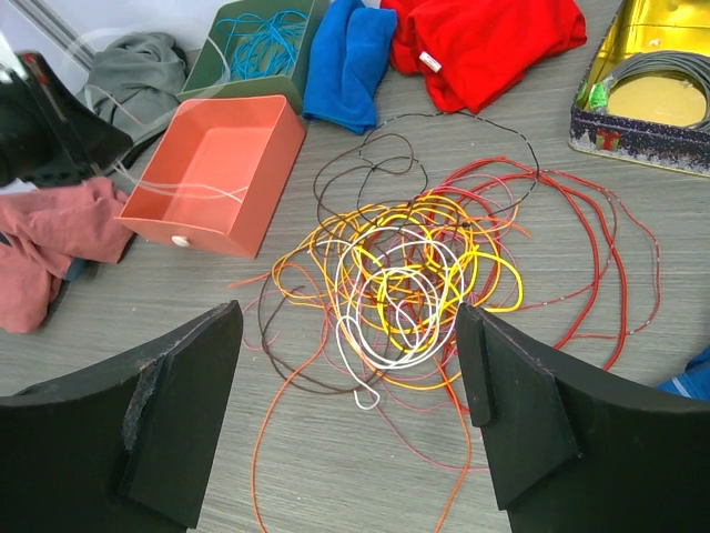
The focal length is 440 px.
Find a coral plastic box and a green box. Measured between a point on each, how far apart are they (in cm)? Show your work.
Coral plastic box: pixel (235, 147), depth ≈ 60.8 cm
Green box: pixel (205, 74), depth ≈ 64.9 cm
Offset in the image plane ≈ 13.4 cm
Depth offset = 64.9 - 60.8 = 4.1 cm
Total distance = √(offset in the image plane² + depth offset²) = √(13.4² + 4.1²) = 14.0 cm
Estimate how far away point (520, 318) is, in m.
0.381
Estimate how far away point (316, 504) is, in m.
0.375
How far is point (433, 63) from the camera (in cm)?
47.5
